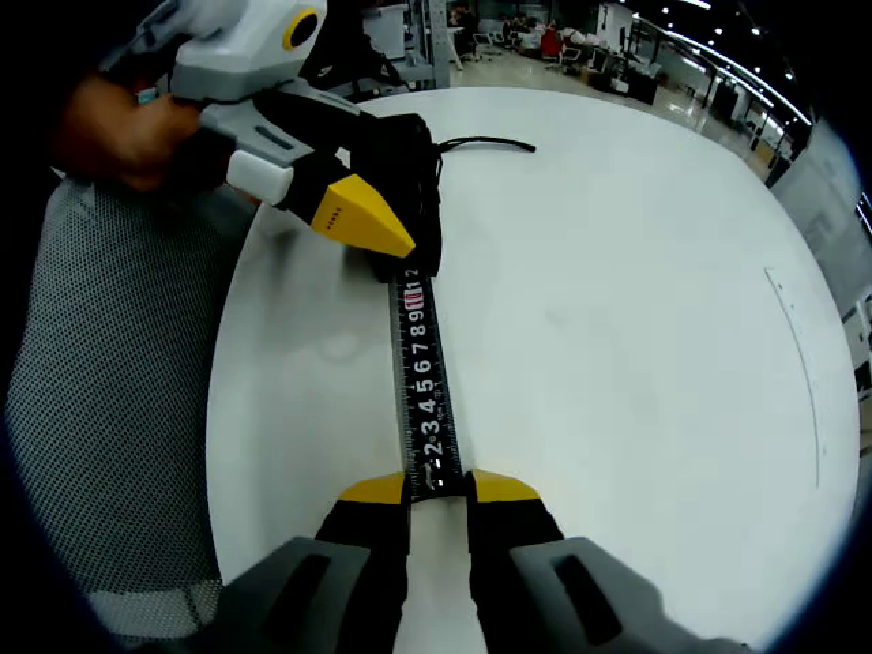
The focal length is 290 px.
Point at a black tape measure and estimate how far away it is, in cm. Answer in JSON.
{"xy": [433, 469], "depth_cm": 11.5}
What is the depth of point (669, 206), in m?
0.211
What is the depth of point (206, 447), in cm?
13.4
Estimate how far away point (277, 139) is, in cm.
9.5
